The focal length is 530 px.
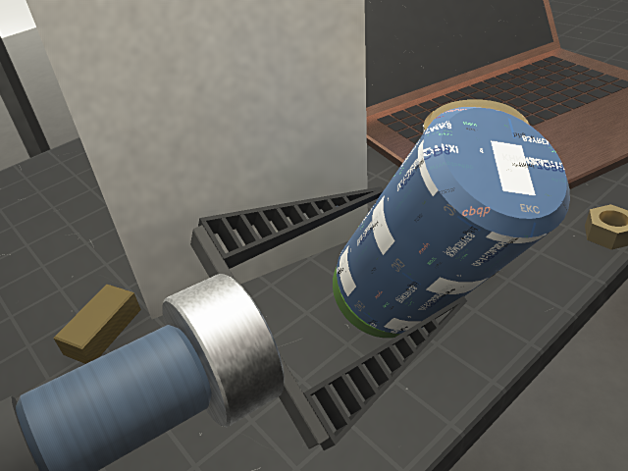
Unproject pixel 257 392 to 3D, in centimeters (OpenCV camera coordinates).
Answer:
(-2.4, 6.7, 22.4)

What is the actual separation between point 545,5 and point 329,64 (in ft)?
1.554

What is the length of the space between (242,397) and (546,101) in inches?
20.32

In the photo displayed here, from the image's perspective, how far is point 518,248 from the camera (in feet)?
0.809

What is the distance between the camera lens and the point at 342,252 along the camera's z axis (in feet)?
1.135

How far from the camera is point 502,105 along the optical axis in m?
0.370

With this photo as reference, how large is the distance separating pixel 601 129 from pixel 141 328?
47.2cm

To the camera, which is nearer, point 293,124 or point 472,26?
point 293,124

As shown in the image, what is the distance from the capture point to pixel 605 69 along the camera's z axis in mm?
648

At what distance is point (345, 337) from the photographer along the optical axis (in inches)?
14.97

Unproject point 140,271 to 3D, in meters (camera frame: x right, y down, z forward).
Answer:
(-0.125, 0.026, 0.377)

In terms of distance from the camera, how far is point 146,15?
287mm

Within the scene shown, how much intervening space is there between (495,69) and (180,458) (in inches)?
22.66

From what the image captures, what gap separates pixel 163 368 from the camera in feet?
0.702

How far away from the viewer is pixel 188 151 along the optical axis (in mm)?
344

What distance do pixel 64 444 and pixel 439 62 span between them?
58.0 centimetres

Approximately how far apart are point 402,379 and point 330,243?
0.141 meters

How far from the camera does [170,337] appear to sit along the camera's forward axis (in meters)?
0.224

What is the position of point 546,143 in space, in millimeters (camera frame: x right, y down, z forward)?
(109, -43, 261)
